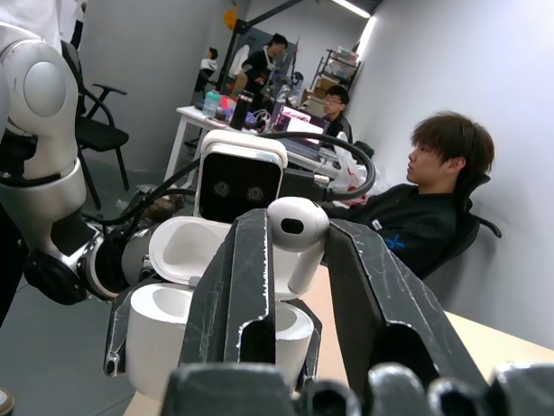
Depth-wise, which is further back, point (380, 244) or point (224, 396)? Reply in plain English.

Of point (380, 244) and point (224, 396), the more remote from the camera is point (380, 244).

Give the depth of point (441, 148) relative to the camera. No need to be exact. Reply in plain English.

Seen from the camera, point (441, 148) lies at a depth of 1.03 meters.

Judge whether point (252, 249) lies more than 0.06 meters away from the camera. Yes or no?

Yes.

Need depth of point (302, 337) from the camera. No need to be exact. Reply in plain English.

The distance from the camera to point (302, 337) is 0.12 meters.

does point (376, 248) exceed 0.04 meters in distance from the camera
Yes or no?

Yes.

